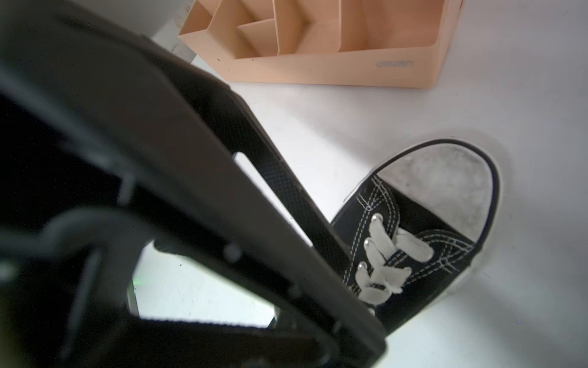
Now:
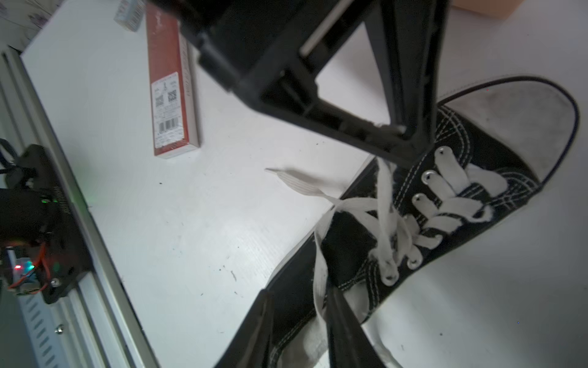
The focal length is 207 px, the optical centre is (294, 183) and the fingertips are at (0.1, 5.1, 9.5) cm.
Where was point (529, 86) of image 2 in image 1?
[439, 149]
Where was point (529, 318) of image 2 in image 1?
out of view
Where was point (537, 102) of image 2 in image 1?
[448, 163]
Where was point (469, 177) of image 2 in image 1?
[395, 242]
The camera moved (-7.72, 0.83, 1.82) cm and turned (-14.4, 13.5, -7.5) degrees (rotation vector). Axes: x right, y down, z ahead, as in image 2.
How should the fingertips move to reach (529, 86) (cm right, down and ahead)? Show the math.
Match in image 1: (439, 149)
Lens distortion: small
Without the rotation = (439, 149) rotated by (14.4, -13.5, 7.5) degrees = (388, 116)
Shift in x = 388 - 529 = -141 px
Pixels from centre = 388 - 294 = 94 px
Depth = (focal length × move right - pixels from centre × move ahead) / shift = (207 × (-7.72) - 94 × 1.82) / (-141) = (-1598.04 - 171.08) / (-141) = -1769.12 / (-141) = 12.5 cm
Right of the camera ≈ 14.3 cm
Down from the camera ≈ -5.5 cm
From the fingertips = (right, down, depth) - fingertips = (14.3, -5.5, 12.5) - (0.1, 5.1, 9.5) = (14.2, -10.6, 3.0) cm
Would the fingertips close on that exact spot? no
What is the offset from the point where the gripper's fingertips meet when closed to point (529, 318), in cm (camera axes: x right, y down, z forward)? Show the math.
Match in image 1: out of view, so can't triangulate
Depth by eye ≈ 14.3 cm
Right of the camera ≈ 16.4 cm
Down from the camera ≈ 8.8 cm
From the fingertips = (right, down, depth) - fingertips = (16.4, 8.8, 14.3) - (0.1, 5.1, 9.5) = (16.3, 3.7, 4.8) cm
Would the fingertips close on that exact spot? no
